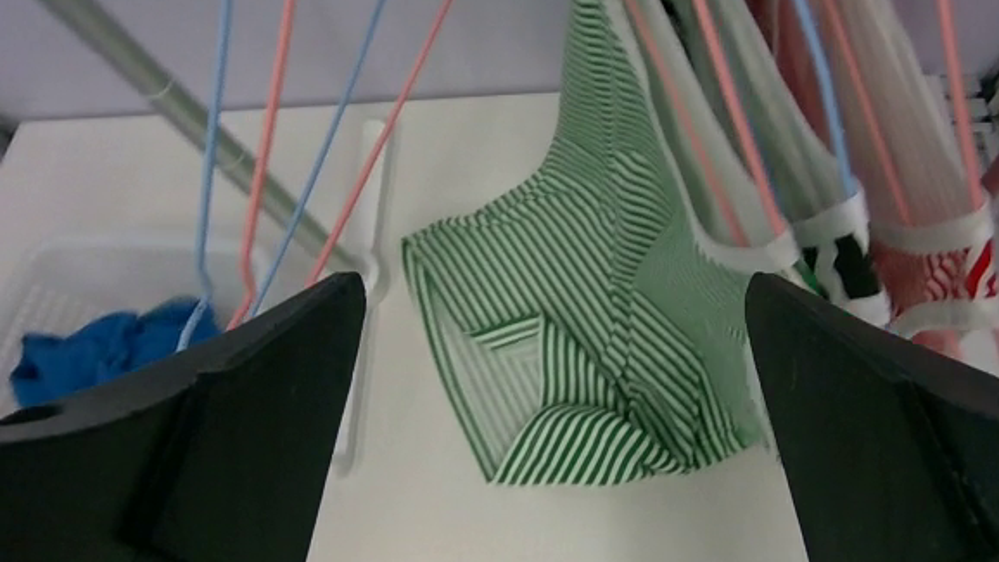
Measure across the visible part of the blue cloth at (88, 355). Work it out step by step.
Actual size ≈ 14.5 cm
Endpoints: (11, 374), (180, 333)
Apparent size = sqrt((180 - 11)^2 + (374 - 333)^2) = 174 px
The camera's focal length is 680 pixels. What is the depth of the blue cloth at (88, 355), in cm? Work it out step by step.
Distance from the camera = focal length * actual size / apparent size = 680 * 14.5 / 174 = 56.7 cm
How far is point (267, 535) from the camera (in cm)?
10.0
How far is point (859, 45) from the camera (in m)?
0.347
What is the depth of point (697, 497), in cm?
55.4
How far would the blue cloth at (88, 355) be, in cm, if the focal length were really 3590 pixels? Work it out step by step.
Distance from the camera = focal length * actual size / apparent size = 3590 * 14.5 / 174 = 299.2 cm
